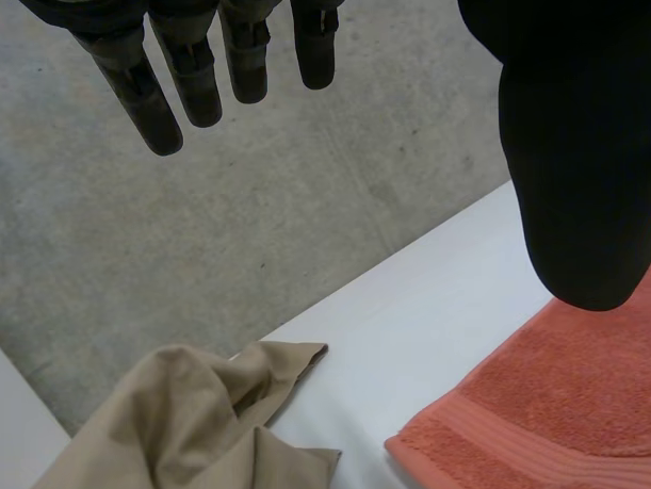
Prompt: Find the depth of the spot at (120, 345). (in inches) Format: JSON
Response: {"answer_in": 24.0}

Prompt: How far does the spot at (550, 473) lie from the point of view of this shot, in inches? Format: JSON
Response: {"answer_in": 8.8}

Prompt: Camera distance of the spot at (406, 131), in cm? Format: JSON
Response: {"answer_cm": 72.8}

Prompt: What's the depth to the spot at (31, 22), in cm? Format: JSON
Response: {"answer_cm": 55.3}

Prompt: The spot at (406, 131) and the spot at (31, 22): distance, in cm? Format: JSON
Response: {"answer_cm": 56.5}

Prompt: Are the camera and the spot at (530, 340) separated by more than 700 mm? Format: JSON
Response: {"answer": false}

